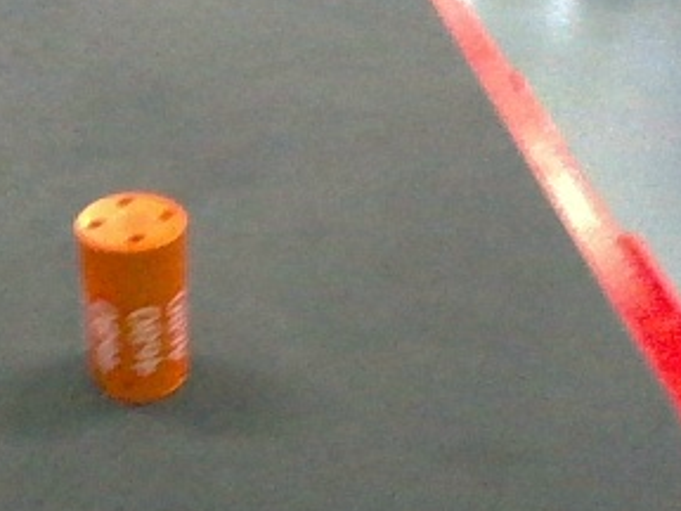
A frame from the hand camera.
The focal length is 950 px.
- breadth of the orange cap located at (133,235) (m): 0.041
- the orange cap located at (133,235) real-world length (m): 0.088
